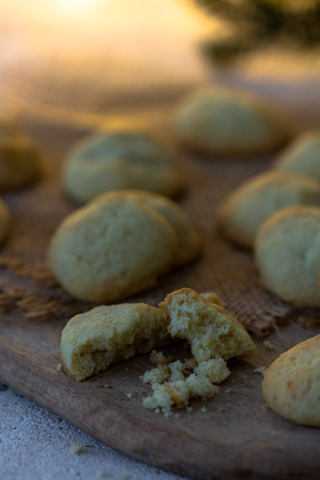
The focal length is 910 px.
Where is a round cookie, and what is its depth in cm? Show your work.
Location: (112, 249)
Opposite edges: (51, 265), (174, 232)
Apparent size = sqrt((174 - 51)**2 + (265 - 232)**2) = 127 px
Physical size ~ 5.8 cm
Distance from the camera = focal length * physical size / apparent size = 910 * 5.8 / 127 = 41.6 cm
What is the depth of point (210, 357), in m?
0.355
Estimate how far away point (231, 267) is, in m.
0.439
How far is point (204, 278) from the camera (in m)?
0.428
